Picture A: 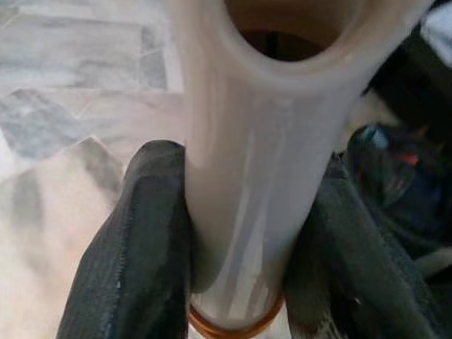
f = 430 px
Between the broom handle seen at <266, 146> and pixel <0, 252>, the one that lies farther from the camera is pixel <0, 252>.
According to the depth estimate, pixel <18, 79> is 101.0cm from the camera.
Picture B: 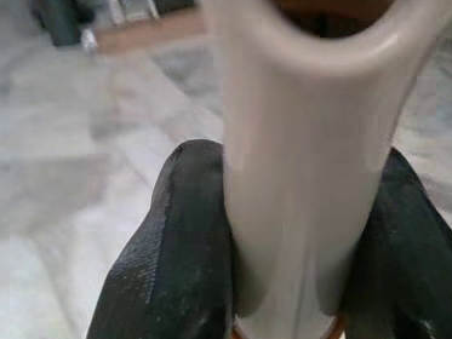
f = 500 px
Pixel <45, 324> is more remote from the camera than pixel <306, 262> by 92.1cm.
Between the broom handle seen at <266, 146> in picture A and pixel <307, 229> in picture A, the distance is 2.3cm.
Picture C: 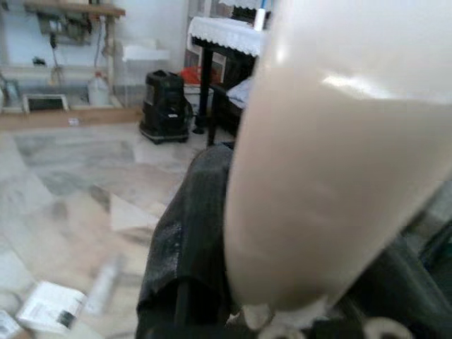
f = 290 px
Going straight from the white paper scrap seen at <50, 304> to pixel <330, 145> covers 98.8cm.
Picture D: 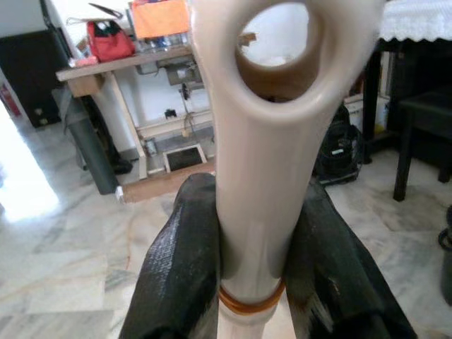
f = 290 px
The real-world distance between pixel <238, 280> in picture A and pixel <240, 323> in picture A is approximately 1.7cm.
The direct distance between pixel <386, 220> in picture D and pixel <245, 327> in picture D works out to 118.0cm.
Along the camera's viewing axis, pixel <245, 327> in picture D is 9.9cm out.
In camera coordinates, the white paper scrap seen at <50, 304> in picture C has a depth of 80.3cm.
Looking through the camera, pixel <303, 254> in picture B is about 7.0cm away.
